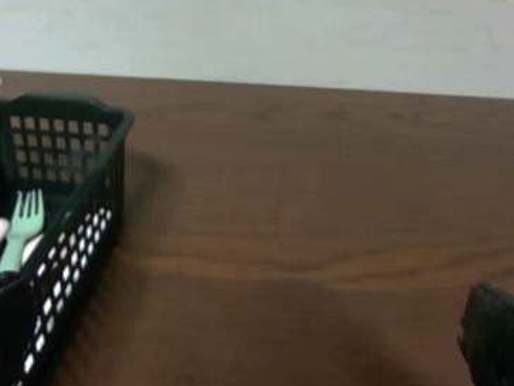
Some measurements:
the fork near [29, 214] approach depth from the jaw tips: 0.23 metres
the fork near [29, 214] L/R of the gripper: left
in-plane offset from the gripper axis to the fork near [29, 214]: left: 0.17 metres, then down: 0.13 metres
